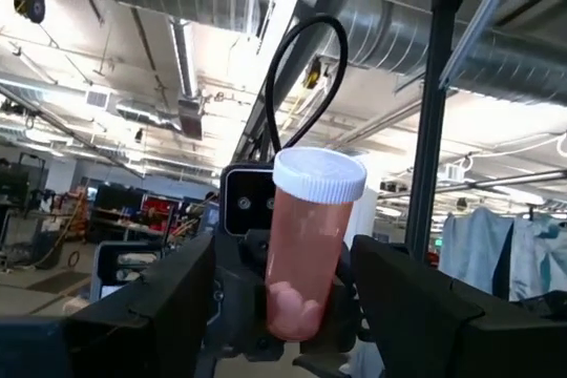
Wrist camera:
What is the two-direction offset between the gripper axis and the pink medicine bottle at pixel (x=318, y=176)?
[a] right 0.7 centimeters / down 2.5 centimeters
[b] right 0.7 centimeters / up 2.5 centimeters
[b] right 0.7 centimeters / up 2.5 centimeters
